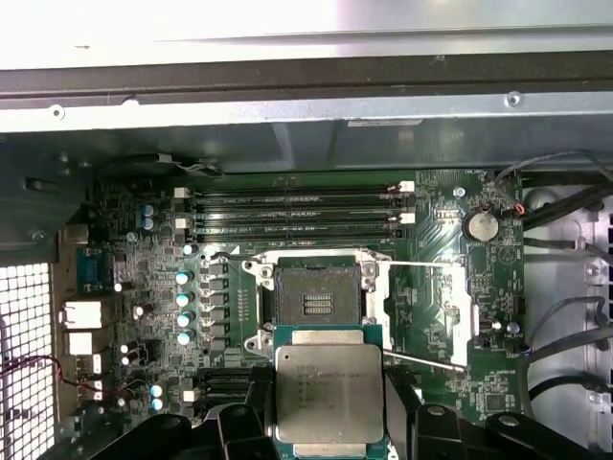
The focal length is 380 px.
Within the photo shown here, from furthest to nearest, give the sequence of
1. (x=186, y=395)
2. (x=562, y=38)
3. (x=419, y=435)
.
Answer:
(x=562, y=38), (x=186, y=395), (x=419, y=435)

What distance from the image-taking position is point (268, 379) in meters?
0.143

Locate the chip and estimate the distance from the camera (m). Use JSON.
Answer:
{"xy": [328, 382], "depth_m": 0.150}

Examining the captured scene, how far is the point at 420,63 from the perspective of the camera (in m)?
0.111

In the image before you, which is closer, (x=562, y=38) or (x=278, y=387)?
(x=278, y=387)

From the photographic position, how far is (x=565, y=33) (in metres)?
0.274

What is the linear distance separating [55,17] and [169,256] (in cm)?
20.3

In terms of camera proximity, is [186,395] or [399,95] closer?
[399,95]

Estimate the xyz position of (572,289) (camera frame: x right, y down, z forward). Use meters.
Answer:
(0.194, 0.040, 0.273)

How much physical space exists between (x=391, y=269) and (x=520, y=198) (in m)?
0.101

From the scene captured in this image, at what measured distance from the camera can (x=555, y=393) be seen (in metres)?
0.270

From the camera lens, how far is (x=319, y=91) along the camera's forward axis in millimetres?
114

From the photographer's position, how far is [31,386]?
21.1cm

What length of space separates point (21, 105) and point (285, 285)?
0.178 m

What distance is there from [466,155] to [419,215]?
5.8 centimetres

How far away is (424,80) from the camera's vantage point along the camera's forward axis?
0.365 feet

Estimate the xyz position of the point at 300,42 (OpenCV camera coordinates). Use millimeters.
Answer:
(-5, -142, 279)

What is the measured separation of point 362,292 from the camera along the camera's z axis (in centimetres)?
25.8
